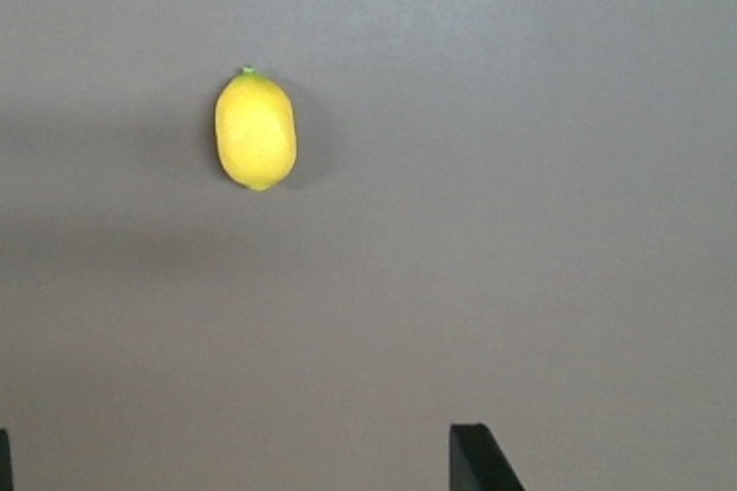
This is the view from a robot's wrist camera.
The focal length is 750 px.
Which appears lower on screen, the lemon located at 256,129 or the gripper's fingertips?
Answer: the gripper's fingertips
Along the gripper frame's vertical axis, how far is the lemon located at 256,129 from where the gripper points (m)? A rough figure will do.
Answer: 0.04 metres up
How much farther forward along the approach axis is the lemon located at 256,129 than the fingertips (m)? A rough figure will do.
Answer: 0.38 metres
